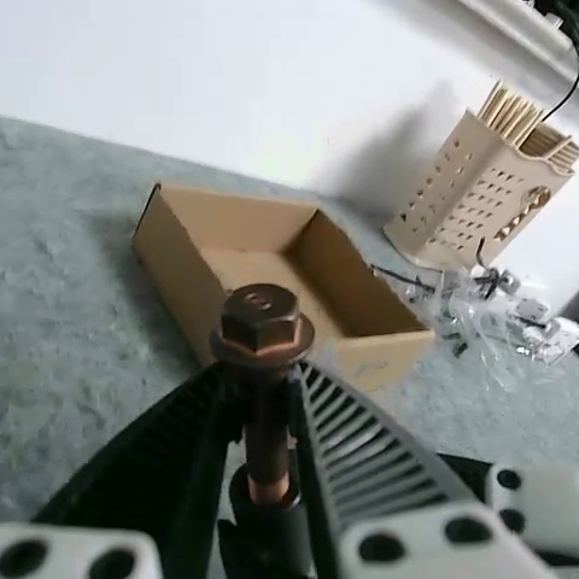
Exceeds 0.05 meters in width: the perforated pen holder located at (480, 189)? Yes
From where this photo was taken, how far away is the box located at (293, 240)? 46.8 centimeters from the camera.
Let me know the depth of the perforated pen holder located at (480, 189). The perforated pen holder located at (480, 189) sits about 55.2 centimeters away.
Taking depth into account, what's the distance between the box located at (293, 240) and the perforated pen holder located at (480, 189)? Approximately 21.7 centimeters.
